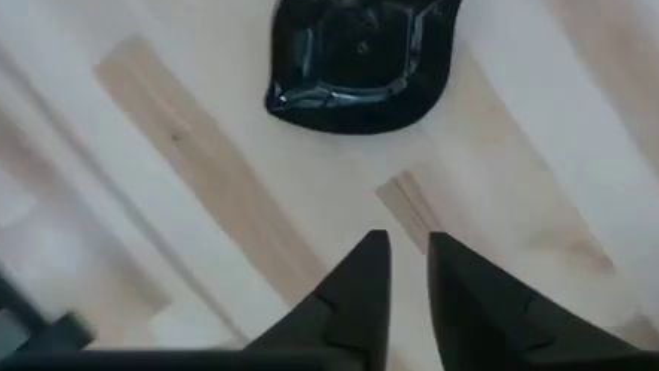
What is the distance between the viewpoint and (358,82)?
0.814 feet

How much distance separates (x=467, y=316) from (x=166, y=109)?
26.3 cm

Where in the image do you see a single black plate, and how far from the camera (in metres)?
[363,43], 0.244 metres

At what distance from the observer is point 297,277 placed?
1.050 feet

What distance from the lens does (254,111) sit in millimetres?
291

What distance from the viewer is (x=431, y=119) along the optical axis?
0.895 ft

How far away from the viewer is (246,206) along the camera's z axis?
0.31m

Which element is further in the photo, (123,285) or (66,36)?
(123,285)

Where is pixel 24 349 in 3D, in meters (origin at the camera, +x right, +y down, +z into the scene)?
(-0.215, 0.116, 0.362)

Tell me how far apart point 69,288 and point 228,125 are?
0.17 metres

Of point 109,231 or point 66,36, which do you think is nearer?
point 66,36

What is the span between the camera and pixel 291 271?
0.32 meters

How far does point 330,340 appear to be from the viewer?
62 millimetres

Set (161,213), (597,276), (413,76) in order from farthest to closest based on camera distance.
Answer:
(161,213), (597,276), (413,76)

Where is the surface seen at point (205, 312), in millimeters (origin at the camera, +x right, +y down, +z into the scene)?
(-84, 86, 341)

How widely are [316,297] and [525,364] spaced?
3.1 centimetres

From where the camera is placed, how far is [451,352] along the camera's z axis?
8.7 centimetres

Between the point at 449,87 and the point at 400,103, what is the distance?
3.4 cm
